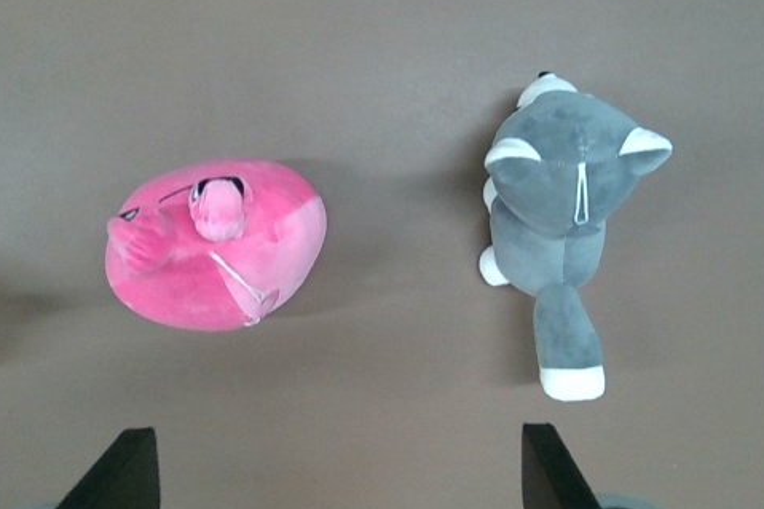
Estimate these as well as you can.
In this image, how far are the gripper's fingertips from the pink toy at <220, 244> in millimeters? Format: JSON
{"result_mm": 318}
